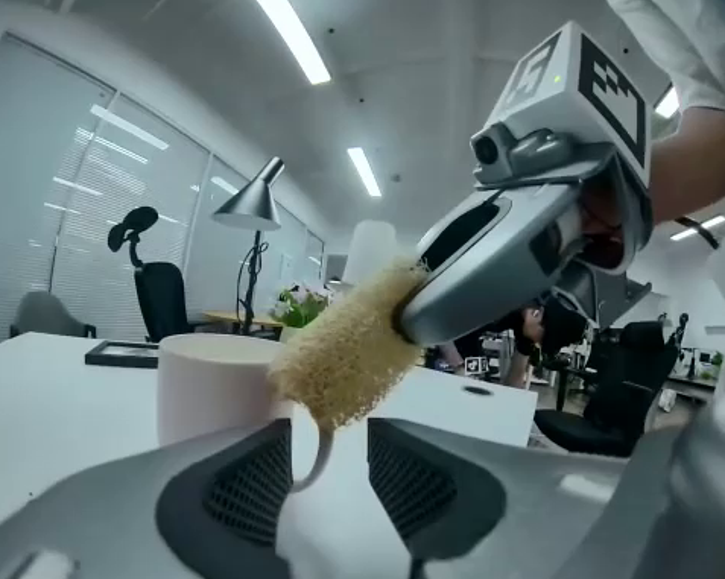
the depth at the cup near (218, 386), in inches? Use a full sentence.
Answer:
Looking through the camera, the cup near (218, 386) is about 3.0 in away.
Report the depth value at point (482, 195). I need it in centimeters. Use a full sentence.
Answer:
Seen from the camera, point (482, 195) lies at a depth of 14.7 cm.
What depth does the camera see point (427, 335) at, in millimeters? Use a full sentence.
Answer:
The z-distance from the camera to point (427, 335) is 104 mm.
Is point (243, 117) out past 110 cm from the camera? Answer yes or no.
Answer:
Yes.
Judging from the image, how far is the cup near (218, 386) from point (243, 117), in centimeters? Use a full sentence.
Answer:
The cup near (218, 386) and point (243, 117) sit about 332.4 cm from each other.
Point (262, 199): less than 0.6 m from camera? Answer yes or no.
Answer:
Yes.
